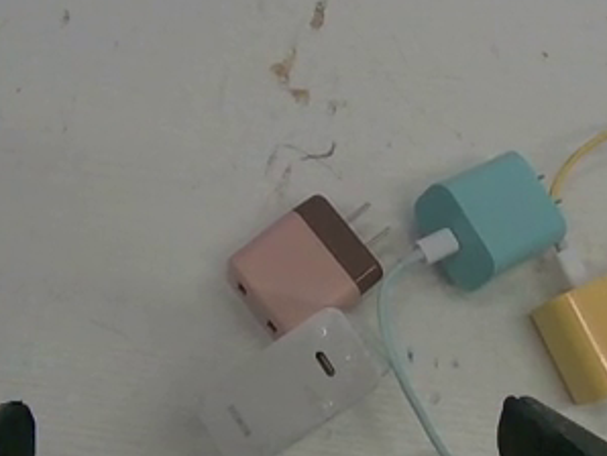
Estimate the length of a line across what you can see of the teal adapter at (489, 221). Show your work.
Real span ≈ 4.0 cm
Opposite edges: (462, 173), (514, 265)
Span in the image = √((514 - 462)² + (265 - 173)²) = 106 px
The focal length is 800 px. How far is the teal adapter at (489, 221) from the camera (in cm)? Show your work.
Distance = focal length · real span / span in the image = 800 · 4.0 / 106 = 30.2 cm
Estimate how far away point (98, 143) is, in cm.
31.5
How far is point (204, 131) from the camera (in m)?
0.323
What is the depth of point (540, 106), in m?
0.350
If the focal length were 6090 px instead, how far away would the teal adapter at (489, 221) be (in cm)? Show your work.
Distance = focal length · real span / span in the image = 6090 · 4.0 / 106 = 229.8 cm
